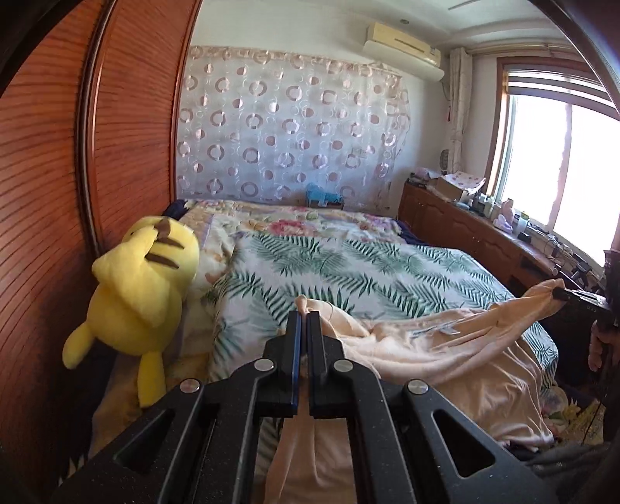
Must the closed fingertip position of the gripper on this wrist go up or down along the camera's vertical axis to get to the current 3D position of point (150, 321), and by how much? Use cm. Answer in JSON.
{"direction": "down", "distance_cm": 7.4}

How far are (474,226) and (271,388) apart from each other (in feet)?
6.12

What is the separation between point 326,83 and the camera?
165.2 centimetres

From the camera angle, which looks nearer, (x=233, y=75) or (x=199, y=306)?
(x=199, y=306)

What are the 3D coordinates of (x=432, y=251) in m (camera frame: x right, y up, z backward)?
(0.349, 0.025, -0.582)

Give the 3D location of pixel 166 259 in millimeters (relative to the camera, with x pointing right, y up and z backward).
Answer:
(-312, 4, -486)

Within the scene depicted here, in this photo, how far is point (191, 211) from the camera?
109.7cm

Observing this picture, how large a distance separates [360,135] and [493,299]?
194.9cm

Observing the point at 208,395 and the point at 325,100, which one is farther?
the point at 325,100

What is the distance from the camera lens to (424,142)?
2.02m

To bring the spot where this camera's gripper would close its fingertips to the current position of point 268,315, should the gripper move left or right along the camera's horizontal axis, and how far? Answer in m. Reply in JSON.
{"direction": "left", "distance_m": 0.046}

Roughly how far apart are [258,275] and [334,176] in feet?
6.31

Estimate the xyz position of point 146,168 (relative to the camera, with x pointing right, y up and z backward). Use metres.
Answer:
(-0.627, 0.370, -0.761)

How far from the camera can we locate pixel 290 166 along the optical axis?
1995 millimetres

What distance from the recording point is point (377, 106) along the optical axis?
1.79 metres

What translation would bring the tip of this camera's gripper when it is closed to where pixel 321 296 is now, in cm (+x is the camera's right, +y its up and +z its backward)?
(2.8, -1.9, -23.1)

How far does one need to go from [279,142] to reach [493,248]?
1864 mm

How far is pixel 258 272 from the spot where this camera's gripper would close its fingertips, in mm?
276

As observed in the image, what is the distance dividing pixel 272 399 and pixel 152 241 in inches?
19.73

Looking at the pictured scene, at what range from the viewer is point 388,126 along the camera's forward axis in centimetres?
189.3

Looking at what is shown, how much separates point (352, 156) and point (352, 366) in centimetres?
222.7

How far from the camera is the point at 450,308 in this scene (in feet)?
1.22

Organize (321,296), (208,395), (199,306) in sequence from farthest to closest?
1. (199,306)
2. (321,296)
3. (208,395)

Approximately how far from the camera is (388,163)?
6.787ft

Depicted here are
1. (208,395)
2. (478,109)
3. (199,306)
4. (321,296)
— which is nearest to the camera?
(208,395)

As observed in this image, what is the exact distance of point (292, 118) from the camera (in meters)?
1.79

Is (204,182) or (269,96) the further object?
(204,182)
